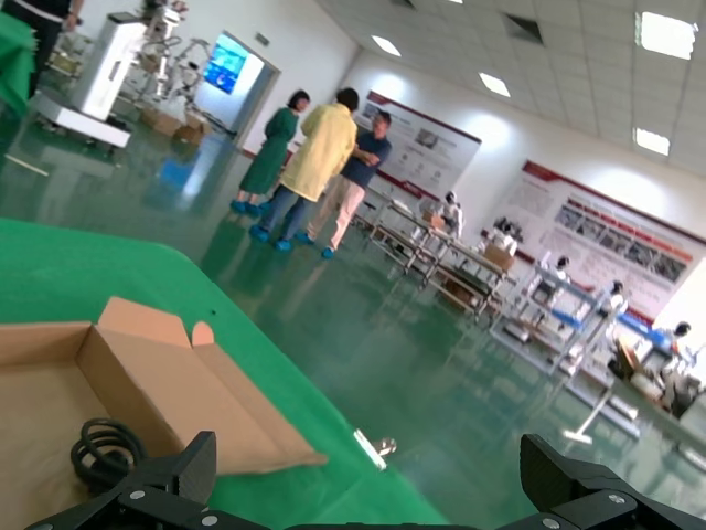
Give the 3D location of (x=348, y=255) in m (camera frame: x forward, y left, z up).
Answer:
(4.531, 0.076, 0.120)

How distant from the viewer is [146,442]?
0.429m

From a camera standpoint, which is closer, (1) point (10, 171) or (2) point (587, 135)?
(1) point (10, 171)

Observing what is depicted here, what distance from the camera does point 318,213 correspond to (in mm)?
4213

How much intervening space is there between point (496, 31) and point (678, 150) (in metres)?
2.167

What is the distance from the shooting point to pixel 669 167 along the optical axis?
455.3 cm

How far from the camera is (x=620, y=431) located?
342.4cm

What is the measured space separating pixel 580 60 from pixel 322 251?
9.572ft

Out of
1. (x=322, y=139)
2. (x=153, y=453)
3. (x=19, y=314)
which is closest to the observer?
(x=153, y=453)

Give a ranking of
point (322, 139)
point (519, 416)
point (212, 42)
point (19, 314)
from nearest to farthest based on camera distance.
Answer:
point (19, 314), point (519, 416), point (322, 139), point (212, 42)

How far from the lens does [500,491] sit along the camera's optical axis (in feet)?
6.502

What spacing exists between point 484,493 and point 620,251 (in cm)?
364.4

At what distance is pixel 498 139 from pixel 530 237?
1.351 meters

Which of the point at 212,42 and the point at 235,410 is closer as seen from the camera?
the point at 235,410

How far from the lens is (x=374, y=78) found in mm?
6361

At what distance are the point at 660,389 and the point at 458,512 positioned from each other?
1.569 meters

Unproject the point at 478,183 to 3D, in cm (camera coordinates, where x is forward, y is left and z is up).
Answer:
(543.7, -154.7, 104.7)

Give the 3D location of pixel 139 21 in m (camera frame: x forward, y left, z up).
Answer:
(3.194, 1.612, 1.834)

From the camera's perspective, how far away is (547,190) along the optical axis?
197.83 inches

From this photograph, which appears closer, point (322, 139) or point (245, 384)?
point (245, 384)

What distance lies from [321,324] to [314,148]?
1484 mm

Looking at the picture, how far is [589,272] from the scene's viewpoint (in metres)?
4.630

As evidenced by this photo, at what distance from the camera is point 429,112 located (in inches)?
232.09
